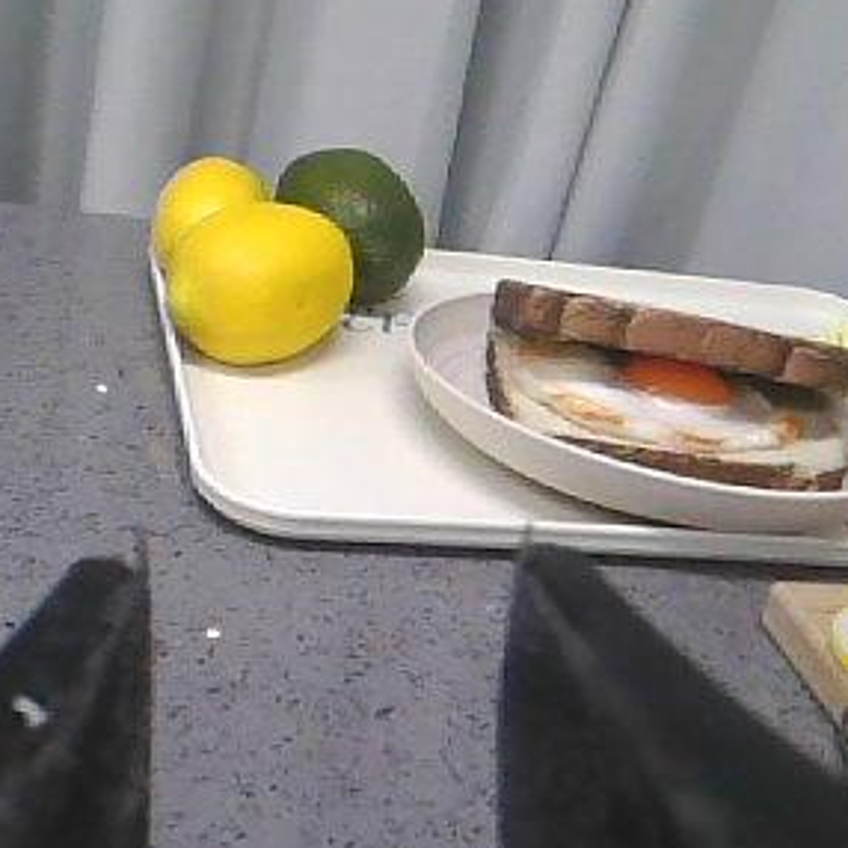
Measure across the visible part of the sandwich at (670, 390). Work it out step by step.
Physical size ≈ 13.6 cm
Edge pixels: (488, 354), (837, 424)
Size in pixels = √((837 - 488)² + (424 - 354)²) = 356 px
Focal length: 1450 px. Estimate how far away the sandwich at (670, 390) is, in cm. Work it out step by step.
Depth = focal length × physical size / size in pixels = 1450 × 13.6 / 356 = 55.4 cm
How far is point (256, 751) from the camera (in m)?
0.370
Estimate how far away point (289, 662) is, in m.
0.406
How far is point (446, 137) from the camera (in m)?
0.755
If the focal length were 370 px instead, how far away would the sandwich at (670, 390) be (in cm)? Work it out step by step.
Depth = focal length × physical size / size in pixels = 370 × 13.6 / 356 = 14.1 cm
